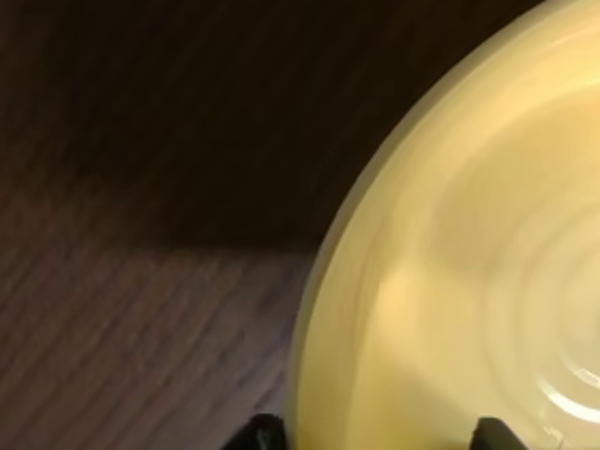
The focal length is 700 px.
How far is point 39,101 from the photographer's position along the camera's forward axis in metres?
0.130

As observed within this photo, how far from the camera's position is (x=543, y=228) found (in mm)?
121

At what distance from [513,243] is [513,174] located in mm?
13

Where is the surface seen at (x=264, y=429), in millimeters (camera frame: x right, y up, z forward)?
(-4, -26, 88)

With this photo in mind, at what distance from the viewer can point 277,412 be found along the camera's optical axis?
0.139 m

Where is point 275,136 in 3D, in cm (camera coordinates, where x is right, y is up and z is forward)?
(-0.4, 1.6, 12.7)

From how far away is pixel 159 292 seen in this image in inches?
5.36

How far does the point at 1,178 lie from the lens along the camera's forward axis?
13.4cm

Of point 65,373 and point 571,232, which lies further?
point 65,373

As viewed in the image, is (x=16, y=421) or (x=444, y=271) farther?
(x=16, y=421)

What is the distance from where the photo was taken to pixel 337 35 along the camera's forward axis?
0.400 ft

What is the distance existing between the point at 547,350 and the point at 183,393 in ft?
0.234

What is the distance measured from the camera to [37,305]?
0.139 meters

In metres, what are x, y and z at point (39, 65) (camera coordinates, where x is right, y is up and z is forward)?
(-0.046, 0.028, 0.129)

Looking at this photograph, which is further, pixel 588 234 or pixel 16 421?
pixel 16 421

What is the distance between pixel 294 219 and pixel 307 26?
0.114 feet

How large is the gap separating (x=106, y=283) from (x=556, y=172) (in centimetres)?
8.6

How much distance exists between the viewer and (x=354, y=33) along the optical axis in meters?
0.122

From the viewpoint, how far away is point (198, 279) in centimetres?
13.5

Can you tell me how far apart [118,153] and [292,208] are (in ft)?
0.109

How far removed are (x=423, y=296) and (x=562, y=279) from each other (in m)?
0.026
